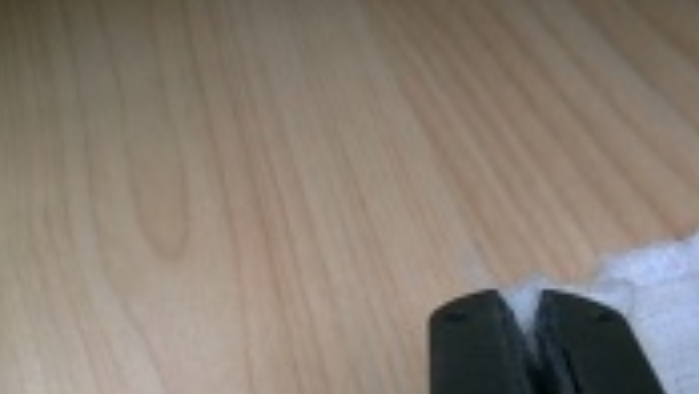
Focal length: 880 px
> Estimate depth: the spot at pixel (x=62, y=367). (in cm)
13.8 cm
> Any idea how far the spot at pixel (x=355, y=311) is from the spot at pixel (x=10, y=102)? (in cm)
7.7 cm
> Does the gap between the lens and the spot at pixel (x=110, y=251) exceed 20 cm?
no
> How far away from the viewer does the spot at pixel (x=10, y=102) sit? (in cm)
17.0 cm
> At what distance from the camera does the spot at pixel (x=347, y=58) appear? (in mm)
173 mm
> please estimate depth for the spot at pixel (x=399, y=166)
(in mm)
157 mm
